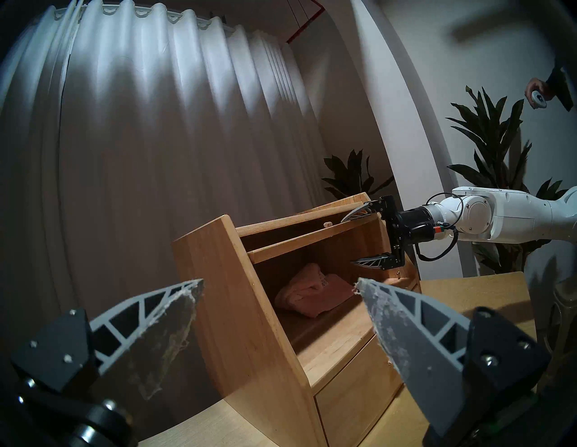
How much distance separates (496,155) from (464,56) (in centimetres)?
90.9

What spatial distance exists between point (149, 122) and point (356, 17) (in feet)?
4.482

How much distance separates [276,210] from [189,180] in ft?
1.973

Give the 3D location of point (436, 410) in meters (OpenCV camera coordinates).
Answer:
(0.047, 0.059, 0.054)

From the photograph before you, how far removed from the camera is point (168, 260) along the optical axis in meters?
1.024

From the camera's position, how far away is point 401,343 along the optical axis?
0.244 ft

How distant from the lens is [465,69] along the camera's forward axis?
1.246 metres

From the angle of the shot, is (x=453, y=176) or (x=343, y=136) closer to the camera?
(x=453, y=176)

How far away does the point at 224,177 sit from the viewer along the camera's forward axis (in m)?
1.310

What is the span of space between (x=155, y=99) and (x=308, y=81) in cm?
167.5

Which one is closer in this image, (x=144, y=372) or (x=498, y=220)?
(x=144, y=372)

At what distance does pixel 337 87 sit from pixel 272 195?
1389 mm

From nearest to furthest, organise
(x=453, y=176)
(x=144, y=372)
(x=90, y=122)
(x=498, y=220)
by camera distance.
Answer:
(x=144, y=372), (x=498, y=220), (x=90, y=122), (x=453, y=176)

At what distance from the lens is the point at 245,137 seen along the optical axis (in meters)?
1.473

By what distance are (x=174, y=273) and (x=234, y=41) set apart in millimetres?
1882

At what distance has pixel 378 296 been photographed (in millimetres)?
89

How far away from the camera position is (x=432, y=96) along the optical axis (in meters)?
1.433

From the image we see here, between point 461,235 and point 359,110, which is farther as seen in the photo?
point 359,110

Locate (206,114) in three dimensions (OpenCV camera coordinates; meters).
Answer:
(-0.522, -0.709, 1.334)

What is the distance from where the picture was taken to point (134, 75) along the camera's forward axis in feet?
3.512

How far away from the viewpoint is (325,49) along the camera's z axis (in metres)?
2.026

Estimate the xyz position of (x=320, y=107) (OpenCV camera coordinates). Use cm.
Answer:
(34.6, -121.7, 218.8)

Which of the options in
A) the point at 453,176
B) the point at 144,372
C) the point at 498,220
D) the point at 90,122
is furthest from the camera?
the point at 453,176
